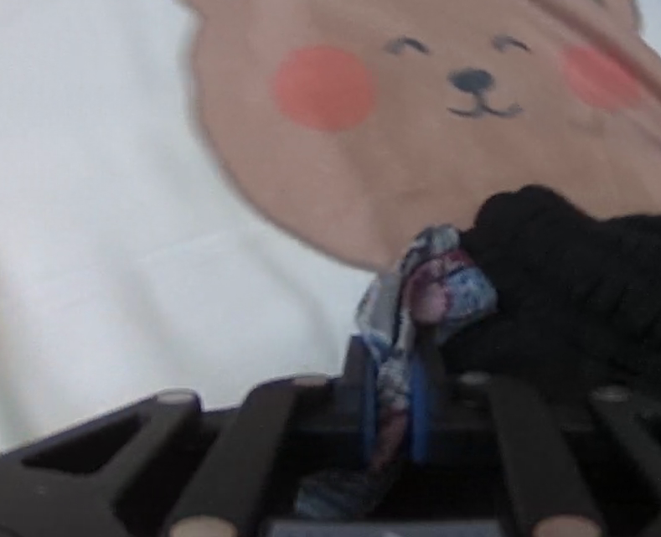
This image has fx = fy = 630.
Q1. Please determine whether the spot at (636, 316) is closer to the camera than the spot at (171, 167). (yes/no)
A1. yes

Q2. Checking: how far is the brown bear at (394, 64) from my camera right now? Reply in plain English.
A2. 21.6cm, roughly.

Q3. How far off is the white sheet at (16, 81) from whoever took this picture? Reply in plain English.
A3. Looks like 20.6cm.

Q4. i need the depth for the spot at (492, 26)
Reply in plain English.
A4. I'd say 22.4cm.

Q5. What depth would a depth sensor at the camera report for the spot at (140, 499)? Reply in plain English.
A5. Depth: 7.3cm.

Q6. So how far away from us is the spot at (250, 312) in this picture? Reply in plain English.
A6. Somewhere near 18.3cm.

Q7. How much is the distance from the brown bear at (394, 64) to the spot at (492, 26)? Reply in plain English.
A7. Approximately 4.6cm.

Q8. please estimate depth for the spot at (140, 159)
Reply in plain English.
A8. 20.0cm.

